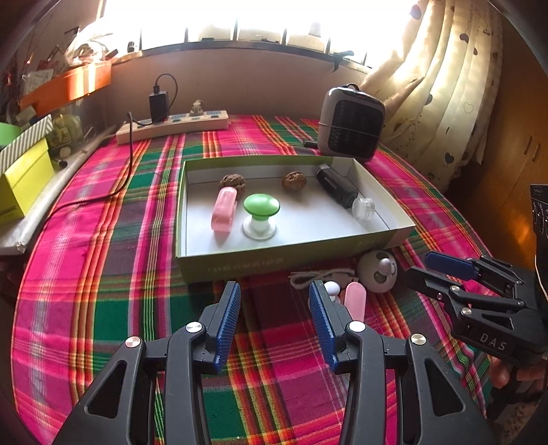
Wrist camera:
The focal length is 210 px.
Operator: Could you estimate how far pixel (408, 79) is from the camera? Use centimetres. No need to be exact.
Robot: It's 41 cm away.
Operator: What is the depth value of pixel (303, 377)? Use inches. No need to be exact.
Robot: That's 5 in.
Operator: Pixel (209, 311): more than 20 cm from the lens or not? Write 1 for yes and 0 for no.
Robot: 0
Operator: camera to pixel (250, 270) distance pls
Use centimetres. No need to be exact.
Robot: It's roughly 17 cm from the lens.
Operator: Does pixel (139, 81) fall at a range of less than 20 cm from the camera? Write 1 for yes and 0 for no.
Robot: 0
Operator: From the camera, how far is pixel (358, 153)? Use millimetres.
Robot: Somewhere near 343 mm.
